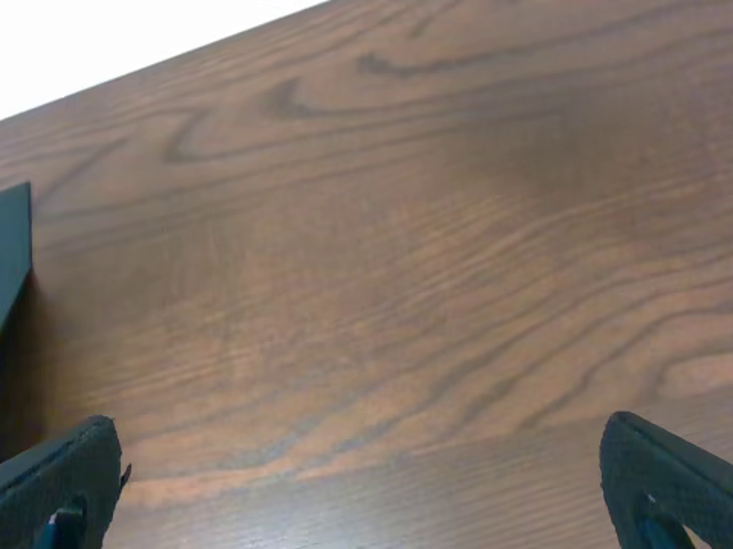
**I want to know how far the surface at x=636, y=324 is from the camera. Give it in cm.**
Around 29.2 centimeters.

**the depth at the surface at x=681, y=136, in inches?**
Around 12.4 inches.

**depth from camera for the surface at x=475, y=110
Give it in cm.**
Around 34.7 centimeters.

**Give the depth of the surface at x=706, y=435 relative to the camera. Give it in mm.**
Around 271 millimeters.

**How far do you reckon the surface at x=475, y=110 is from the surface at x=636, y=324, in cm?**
Around 17.4 centimeters.

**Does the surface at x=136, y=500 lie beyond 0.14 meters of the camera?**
Yes.

